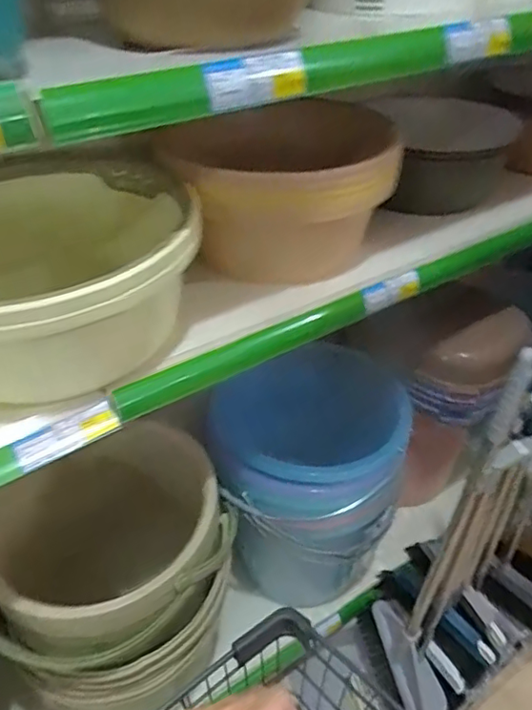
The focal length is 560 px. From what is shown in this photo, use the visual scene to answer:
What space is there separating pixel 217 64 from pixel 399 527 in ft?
3.957

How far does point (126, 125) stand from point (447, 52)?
35.1 centimetres

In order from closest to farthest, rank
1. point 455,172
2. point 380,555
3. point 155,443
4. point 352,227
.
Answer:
point 352,227 < point 455,172 < point 155,443 < point 380,555

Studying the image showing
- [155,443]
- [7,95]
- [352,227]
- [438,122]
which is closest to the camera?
[7,95]

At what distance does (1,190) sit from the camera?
0.770 meters

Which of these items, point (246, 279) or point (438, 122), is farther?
point (438, 122)

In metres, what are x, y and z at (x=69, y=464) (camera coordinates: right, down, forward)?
(-0.371, 0.206, 1.062)

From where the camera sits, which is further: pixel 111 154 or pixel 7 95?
pixel 111 154

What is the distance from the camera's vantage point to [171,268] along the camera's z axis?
55.7cm

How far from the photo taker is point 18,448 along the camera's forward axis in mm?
551

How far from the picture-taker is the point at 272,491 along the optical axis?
3.063 feet

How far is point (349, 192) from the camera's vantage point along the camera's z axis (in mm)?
708

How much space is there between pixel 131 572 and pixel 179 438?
0.286 metres

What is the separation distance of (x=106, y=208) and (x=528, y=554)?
1.252 metres

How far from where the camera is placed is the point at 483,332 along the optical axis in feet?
3.478

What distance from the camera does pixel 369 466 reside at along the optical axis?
3.065 ft

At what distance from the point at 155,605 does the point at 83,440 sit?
1.055 ft

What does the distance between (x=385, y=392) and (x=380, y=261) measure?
459 mm

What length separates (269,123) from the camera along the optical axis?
84.6 cm

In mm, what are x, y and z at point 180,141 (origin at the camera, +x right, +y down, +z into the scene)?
(-124, -308, 815)

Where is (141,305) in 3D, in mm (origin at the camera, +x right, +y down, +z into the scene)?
(-119, -47, 540)

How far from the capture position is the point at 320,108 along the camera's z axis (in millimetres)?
843

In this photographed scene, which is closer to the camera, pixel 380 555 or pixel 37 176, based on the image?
pixel 37 176
